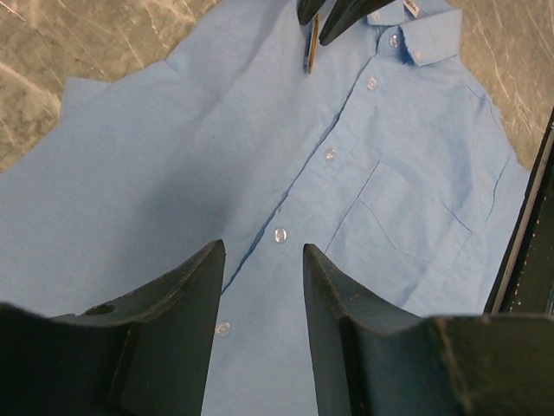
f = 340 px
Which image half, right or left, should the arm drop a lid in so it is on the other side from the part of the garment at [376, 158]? Left.
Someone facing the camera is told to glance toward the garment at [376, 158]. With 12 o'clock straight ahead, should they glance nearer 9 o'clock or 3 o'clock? 9 o'clock.
